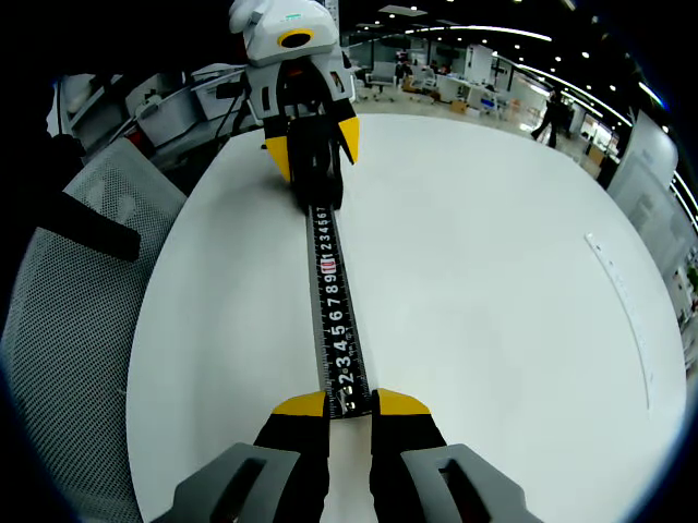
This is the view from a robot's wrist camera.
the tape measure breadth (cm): 2.5
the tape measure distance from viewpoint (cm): 12.8
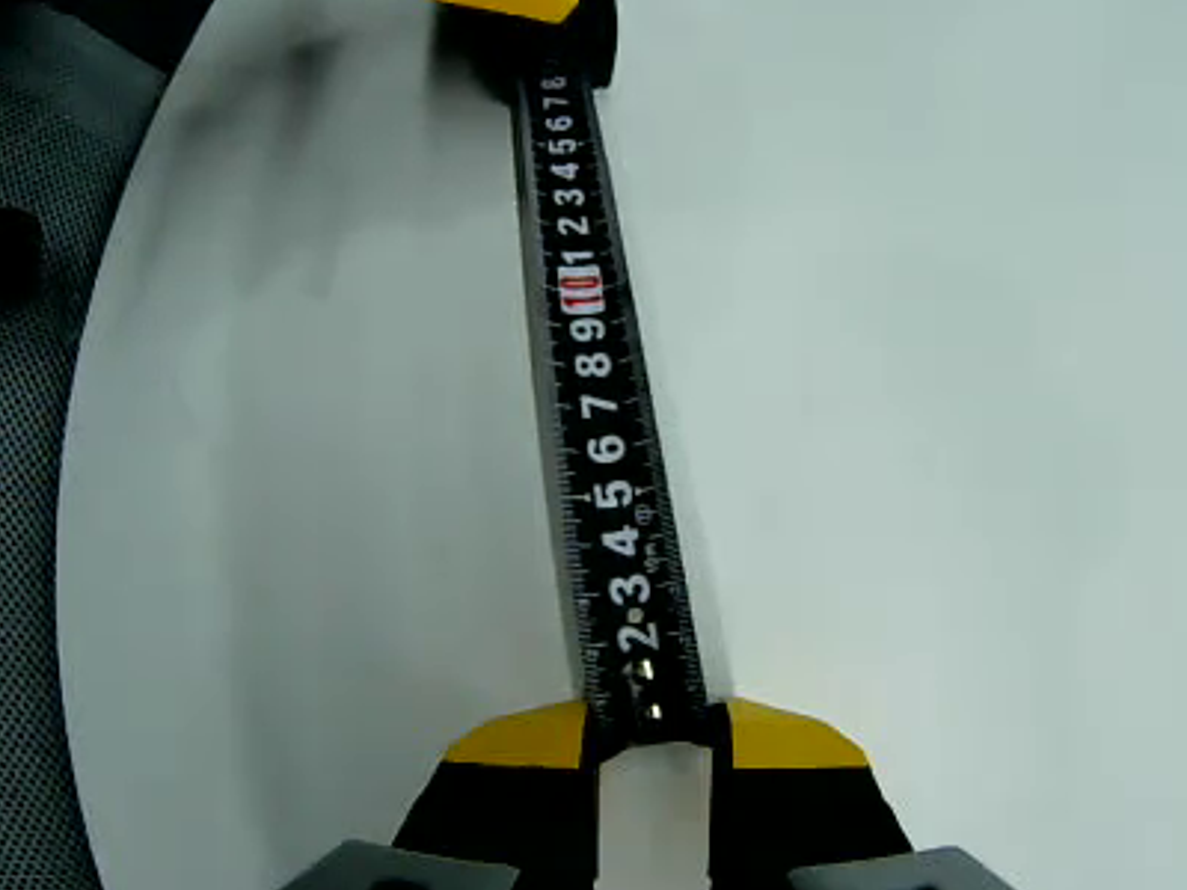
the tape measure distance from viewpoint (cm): 11.8
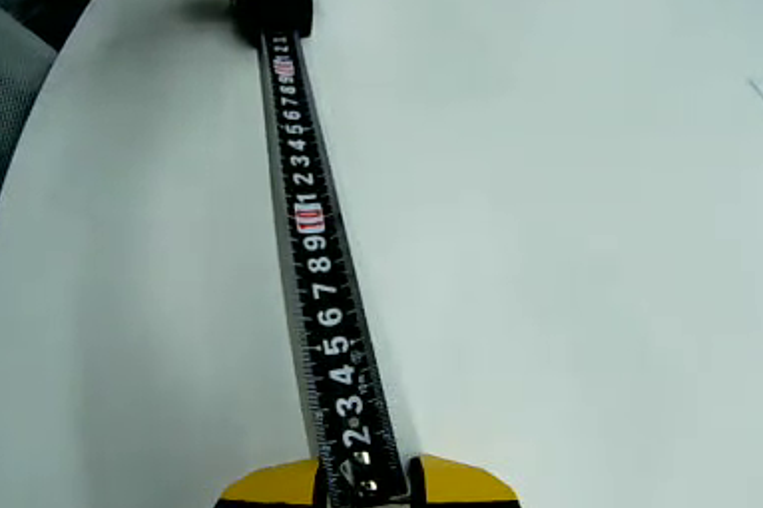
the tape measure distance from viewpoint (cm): 13.2
